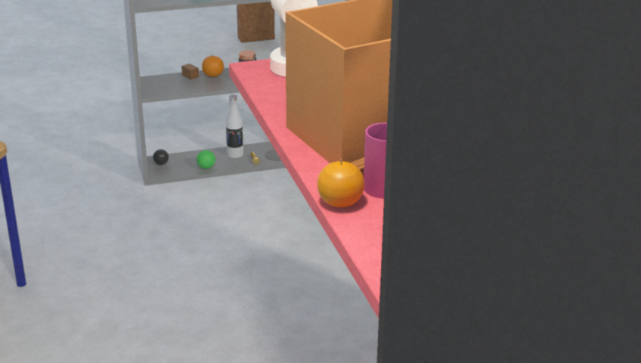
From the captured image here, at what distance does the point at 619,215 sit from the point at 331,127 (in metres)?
0.518

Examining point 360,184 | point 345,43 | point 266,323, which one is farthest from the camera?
point 266,323

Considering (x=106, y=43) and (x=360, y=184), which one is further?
(x=106, y=43)

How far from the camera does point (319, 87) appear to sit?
1.709m

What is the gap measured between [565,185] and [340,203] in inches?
15.03

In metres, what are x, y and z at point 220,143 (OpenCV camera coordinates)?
(-0.378, -0.144, 3.856)

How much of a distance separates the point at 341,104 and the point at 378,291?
372 millimetres

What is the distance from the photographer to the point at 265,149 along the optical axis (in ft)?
12.410

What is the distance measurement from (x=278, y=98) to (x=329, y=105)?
0.989ft

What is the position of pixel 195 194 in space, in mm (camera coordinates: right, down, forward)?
(-430, 45, 3511)

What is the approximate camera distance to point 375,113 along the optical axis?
169.0 cm

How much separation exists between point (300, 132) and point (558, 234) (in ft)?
1.937

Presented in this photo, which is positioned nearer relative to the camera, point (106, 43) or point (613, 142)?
point (613, 142)

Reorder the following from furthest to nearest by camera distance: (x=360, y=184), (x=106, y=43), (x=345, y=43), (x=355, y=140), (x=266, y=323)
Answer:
(x=106, y=43) > (x=266, y=323) > (x=345, y=43) > (x=355, y=140) > (x=360, y=184)

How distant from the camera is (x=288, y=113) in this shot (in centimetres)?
184.0

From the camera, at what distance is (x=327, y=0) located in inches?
209.28

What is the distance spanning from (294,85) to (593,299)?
646 millimetres

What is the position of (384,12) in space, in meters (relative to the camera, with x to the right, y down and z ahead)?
(0.116, -0.306, 1.853)

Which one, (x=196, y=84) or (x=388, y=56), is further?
(x=196, y=84)

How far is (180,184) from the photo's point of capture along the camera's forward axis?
11.715 feet

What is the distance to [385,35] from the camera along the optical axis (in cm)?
187.7

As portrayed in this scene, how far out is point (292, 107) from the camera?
5.970ft

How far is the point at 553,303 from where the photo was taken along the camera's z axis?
1427mm
